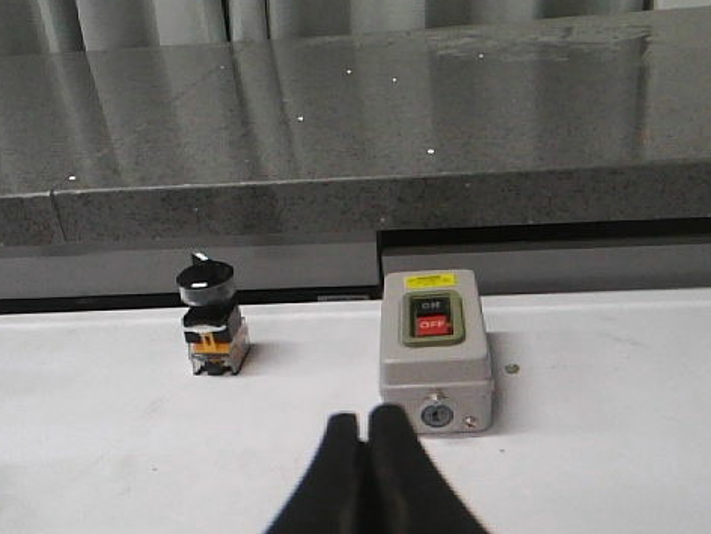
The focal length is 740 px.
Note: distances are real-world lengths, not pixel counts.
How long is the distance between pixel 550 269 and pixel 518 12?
66.8 centimetres

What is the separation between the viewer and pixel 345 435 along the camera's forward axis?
102 mm

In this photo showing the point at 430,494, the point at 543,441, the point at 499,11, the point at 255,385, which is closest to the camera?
the point at 430,494

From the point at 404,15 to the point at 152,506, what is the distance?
87.8cm

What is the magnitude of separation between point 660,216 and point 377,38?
0.632 meters

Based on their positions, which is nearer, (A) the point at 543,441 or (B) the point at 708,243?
(A) the point at 543,441

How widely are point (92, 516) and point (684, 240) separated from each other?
402mm

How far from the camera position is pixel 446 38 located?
0.965 metres

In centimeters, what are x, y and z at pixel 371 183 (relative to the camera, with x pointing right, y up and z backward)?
(1.1, 5.5, -49.1)

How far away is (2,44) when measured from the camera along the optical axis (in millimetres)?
1157

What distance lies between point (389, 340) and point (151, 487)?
5.65 inches

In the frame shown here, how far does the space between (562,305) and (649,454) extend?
0.153m

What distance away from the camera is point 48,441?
42.3 cm

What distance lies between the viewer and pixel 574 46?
2.784 feet

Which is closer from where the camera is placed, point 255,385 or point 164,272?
point 255,385

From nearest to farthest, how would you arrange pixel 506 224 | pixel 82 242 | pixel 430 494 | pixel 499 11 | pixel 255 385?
pixel 430 494 < pixel 255 385 < pixel 506 224 < pixel 82 242 < pixel 499 11

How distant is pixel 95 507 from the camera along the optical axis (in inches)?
14.68

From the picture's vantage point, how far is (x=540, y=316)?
1.637 feet

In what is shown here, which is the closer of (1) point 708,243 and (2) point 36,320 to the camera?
(1) point 708,243

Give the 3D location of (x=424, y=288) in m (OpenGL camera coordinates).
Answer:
(0.041, -0.013, -0.439)

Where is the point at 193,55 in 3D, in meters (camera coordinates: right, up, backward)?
(-0.219, 0.287, -1.009)

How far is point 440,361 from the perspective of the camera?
0.375 metres

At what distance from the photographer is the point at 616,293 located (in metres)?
0.517
